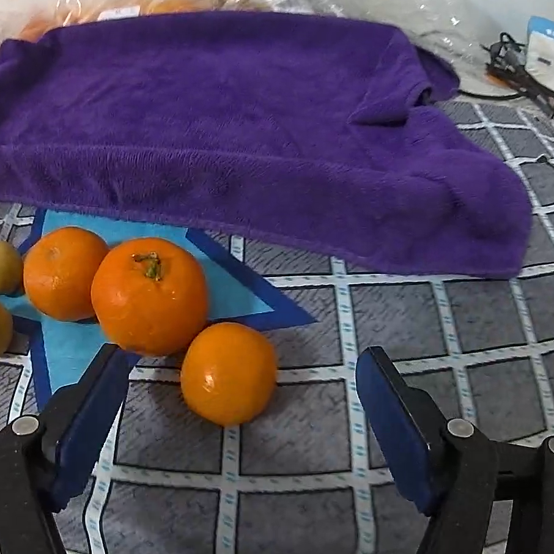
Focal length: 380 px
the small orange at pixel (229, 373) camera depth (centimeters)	10.8
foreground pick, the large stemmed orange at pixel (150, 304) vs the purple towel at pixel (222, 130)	large stemmed orange
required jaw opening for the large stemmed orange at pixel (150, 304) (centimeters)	4.2
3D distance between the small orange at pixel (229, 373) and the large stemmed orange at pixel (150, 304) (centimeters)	3.4
